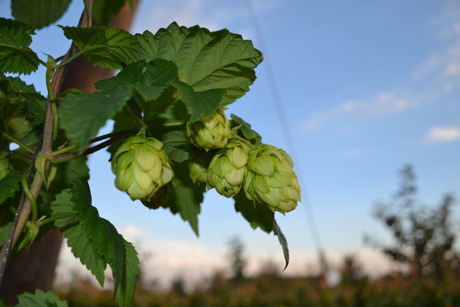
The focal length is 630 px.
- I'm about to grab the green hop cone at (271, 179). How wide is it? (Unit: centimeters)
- 3 centimeters, roughly.
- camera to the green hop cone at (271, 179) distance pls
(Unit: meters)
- Roughly 0.34 meters.
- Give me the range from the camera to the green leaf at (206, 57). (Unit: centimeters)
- Roughly 36 centimeters from the viewpoint.
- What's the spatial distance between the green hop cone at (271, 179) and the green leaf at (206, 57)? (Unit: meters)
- Just about 0.08 meters.
